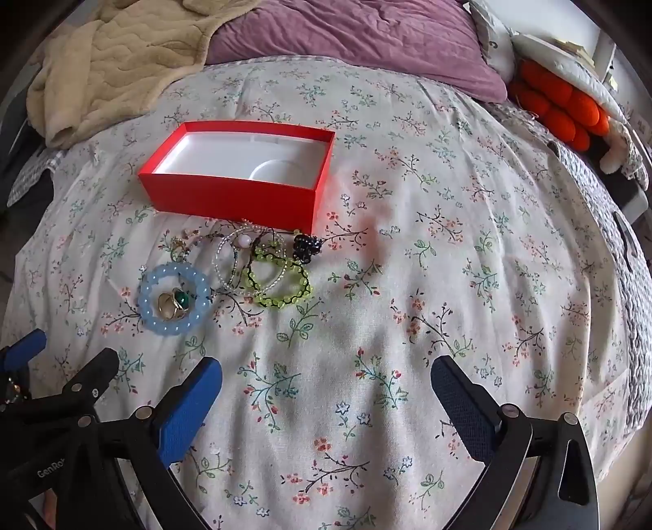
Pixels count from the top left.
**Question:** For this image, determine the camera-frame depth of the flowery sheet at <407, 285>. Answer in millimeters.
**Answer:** 204 millimeters

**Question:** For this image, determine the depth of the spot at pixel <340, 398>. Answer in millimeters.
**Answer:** 165 millimeters

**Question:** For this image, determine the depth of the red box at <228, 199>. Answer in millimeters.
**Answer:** 200 millimeters

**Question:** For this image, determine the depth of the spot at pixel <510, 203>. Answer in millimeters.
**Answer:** 276 millimeters

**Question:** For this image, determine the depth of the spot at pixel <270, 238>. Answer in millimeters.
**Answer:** 219 millimeters

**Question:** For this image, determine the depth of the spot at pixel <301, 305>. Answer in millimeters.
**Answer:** 196 millimeters

